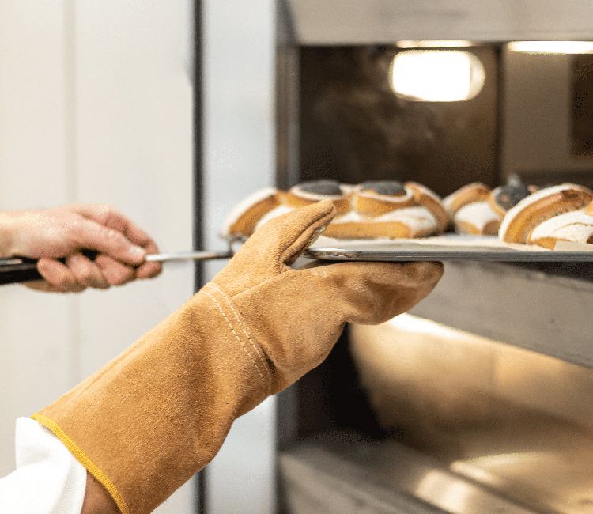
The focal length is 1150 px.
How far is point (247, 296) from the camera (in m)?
0.961
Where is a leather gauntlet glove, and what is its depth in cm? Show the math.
Position in the image: (223, 359)
Edge pixels: (81, 460), (438, 264)
Size in pixels = √((438 - 81)² + (460 - 264)²) = 407 px
True size ≈ 34.0 cm
Depth = focal length × true size / size in pixels = 1150 × 34.0 / 407 = 96.1 cm
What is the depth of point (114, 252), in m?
1.253
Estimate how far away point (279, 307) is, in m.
0.967
